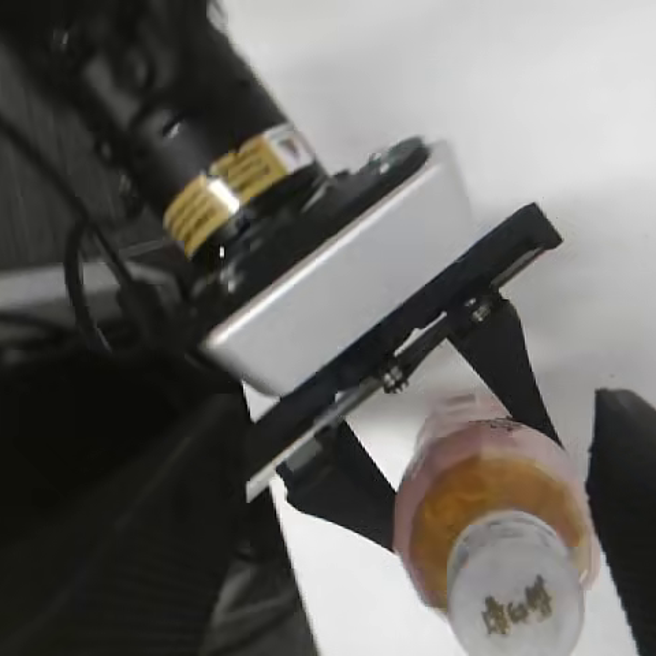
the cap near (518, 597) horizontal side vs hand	right
